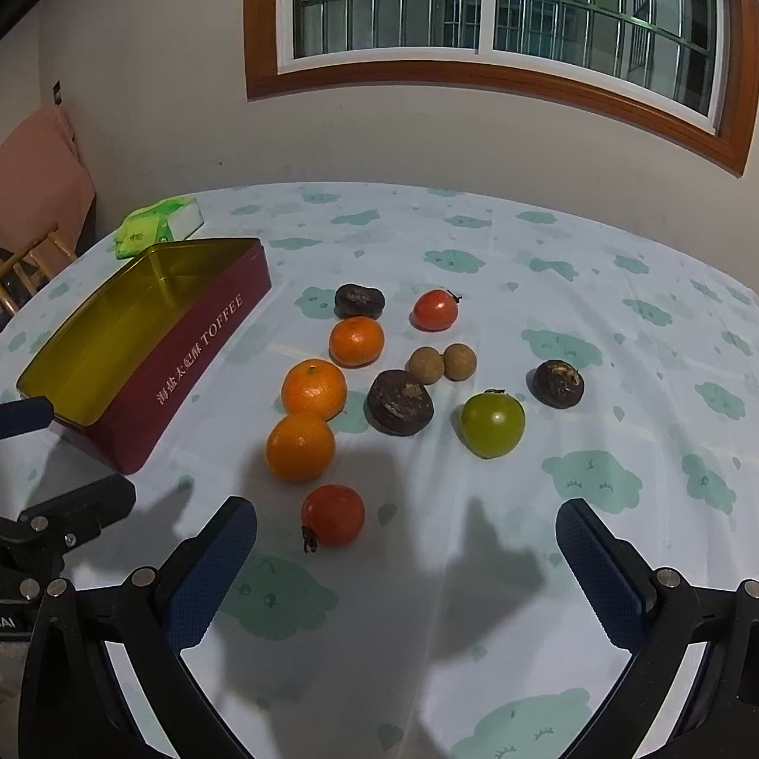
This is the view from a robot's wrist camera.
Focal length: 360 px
Horizontally in the photo, is the path from the green tomato near (x=493, y=417) to the red tomato near (x=334, y=509) to the right or to the left?
left
Is the green tomato near (x=493, y=417) thinner than 0.02m in width? Reply YES or NO.
NO
